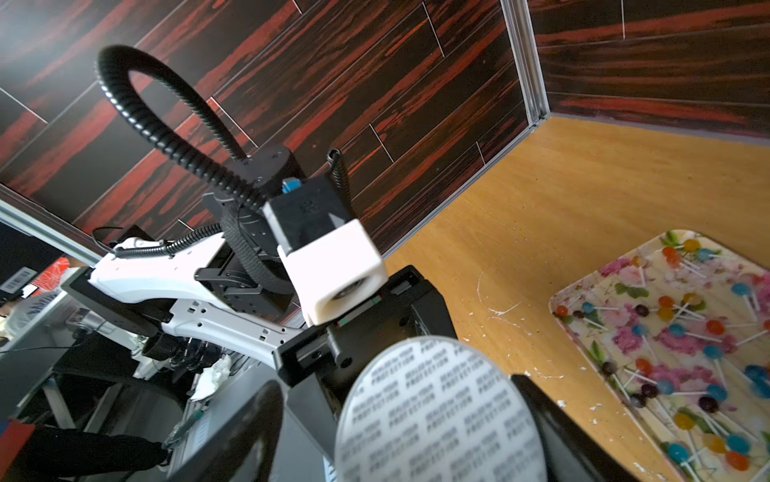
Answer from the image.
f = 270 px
In a straight line, how far is the flower-print tray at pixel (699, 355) from the fingertips, in mm? Digits only.
Answer:
415
